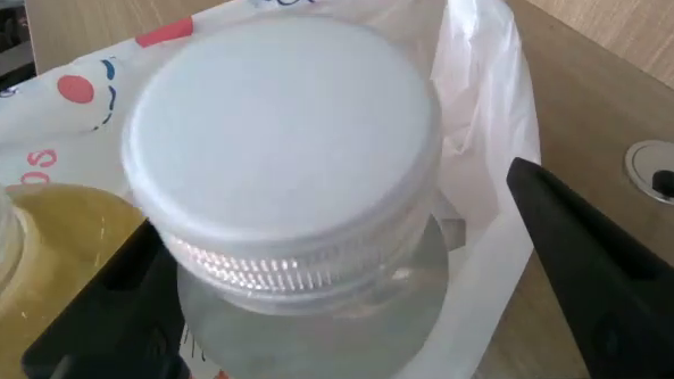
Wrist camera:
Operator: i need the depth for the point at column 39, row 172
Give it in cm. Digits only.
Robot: 14.2
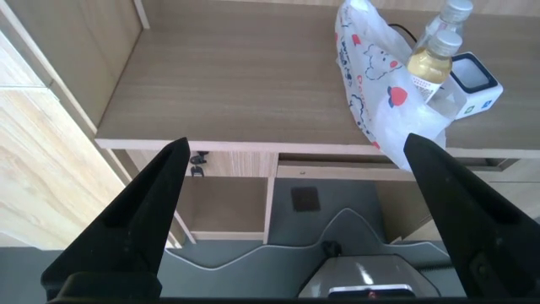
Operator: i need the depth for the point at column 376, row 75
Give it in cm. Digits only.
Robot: 42.3
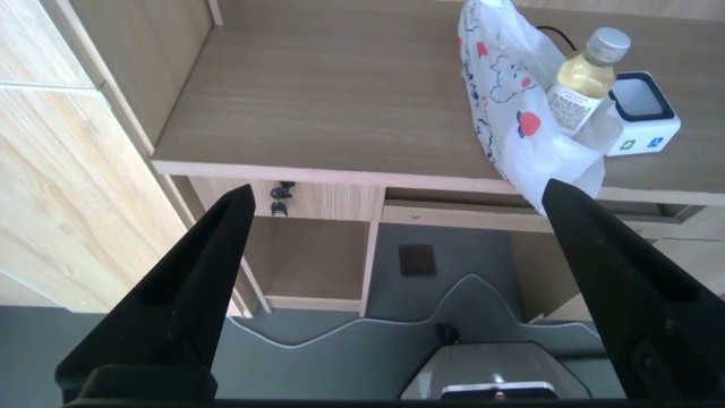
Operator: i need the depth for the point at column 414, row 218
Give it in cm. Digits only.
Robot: 62.9
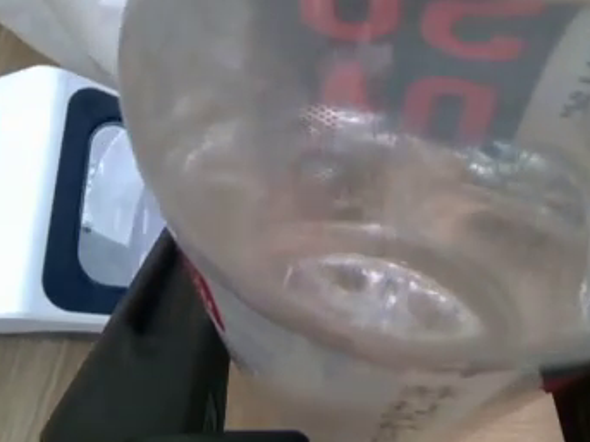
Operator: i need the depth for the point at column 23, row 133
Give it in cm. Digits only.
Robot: 20.3
